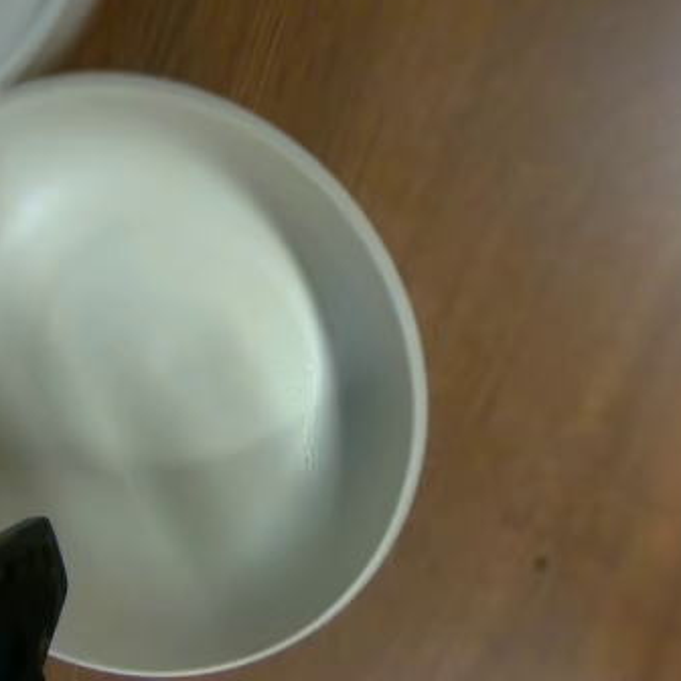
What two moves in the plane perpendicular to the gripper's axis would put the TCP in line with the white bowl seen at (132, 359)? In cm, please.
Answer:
left: 9.9 / down: 5.6
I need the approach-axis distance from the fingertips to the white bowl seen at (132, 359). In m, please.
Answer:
0.160
